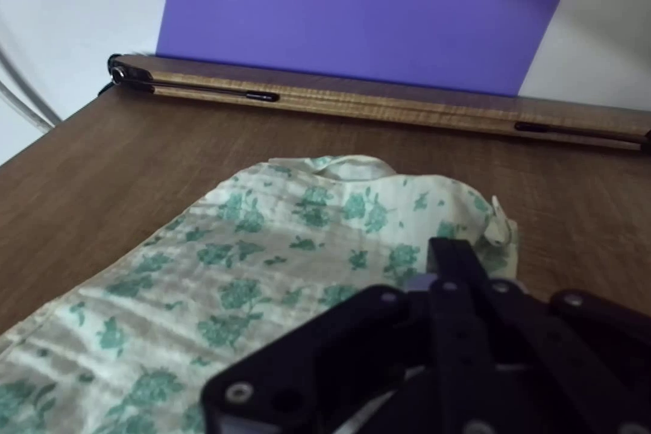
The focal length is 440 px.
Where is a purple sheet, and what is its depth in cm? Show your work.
Location: (448, 44)
Edge pixels: (157, 47), (537, 47)
Span in pixels = 537 - 157 = 380 px
Actual span ~ 27.5 cm
Distance from the camera = focal length * actual span / span in pixels = 440 * 27.5 / 380 = 31.8 cm
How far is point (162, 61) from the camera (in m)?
0.306
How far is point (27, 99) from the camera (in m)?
0.344
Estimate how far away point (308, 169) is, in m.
0.224
